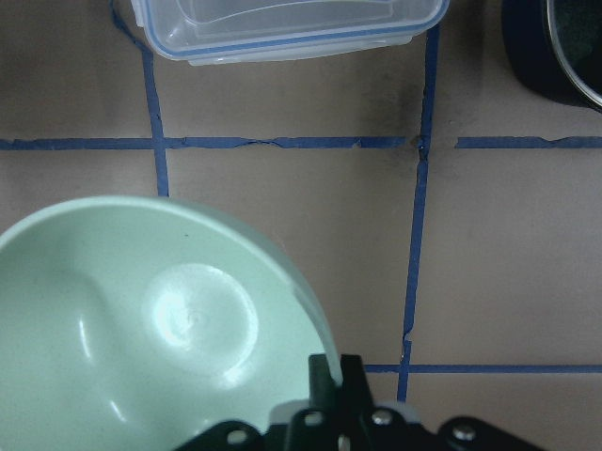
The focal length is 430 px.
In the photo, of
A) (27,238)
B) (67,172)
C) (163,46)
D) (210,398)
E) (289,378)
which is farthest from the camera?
(67,172)

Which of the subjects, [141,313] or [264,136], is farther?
[264,136]

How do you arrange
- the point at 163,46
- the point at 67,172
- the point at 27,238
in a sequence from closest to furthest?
the point at 27,238 → the point at 163,46 → the point at 67,172

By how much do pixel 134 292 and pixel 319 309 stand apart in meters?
0.09

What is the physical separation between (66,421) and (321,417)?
122 millimetres

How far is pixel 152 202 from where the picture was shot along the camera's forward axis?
14.1cm

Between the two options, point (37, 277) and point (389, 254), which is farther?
point (389, 254)

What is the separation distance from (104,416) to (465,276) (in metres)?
0.34

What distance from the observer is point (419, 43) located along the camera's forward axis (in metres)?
0.36

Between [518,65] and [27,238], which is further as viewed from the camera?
[518,65]

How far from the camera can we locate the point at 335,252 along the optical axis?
41.8cm

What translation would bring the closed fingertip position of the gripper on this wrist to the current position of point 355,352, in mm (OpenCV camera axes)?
(40, 77, 296)

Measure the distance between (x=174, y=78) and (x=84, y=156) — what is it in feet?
0.37

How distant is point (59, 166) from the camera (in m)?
0.40

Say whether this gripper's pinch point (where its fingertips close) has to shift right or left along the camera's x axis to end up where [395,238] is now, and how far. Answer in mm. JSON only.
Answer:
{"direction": "right", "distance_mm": 73}

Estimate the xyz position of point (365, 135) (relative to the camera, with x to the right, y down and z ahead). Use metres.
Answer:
(0.052, -0.076, 0.383)

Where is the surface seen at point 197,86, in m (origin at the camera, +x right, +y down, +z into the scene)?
(-0.094, -0.116, 0.372)

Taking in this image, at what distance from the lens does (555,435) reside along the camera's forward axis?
48.7cm

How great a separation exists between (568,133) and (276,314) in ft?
1.10

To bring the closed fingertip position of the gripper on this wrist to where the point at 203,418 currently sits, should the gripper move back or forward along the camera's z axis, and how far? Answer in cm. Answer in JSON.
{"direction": "forward", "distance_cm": 3.7}

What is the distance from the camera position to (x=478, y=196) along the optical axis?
39.9 cm

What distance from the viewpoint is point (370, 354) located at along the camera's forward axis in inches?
17.95

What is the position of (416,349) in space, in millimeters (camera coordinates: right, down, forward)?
(114, 132, 453)

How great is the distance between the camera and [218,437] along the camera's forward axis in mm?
103

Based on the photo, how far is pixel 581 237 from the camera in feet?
1.34

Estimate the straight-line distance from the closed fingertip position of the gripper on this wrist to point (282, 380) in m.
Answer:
0.03

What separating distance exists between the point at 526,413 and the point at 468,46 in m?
0.39
